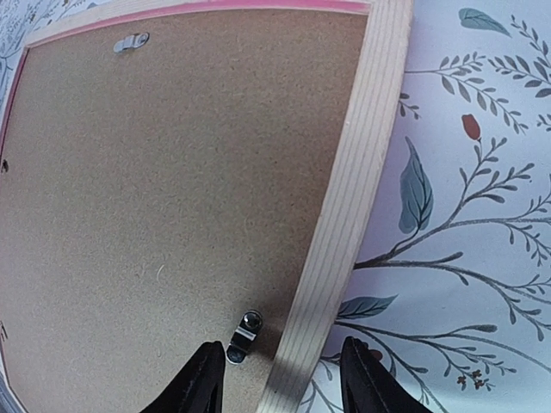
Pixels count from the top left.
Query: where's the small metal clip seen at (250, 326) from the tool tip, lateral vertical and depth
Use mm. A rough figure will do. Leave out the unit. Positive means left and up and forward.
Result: [+12, +0, +14]
